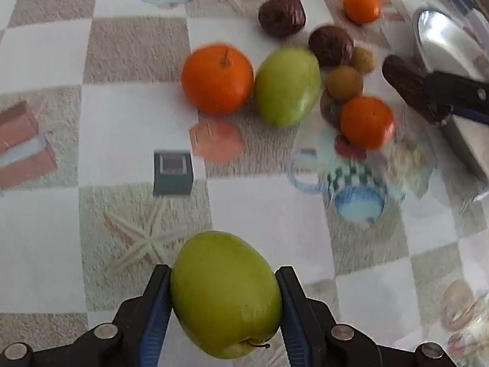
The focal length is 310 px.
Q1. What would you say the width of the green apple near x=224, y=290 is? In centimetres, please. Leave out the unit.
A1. 3.5

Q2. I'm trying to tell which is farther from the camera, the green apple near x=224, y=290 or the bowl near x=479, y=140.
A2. bowl

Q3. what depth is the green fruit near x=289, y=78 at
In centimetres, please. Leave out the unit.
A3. 15.0

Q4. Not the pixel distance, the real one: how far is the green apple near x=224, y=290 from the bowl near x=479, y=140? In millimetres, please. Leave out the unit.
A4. 333

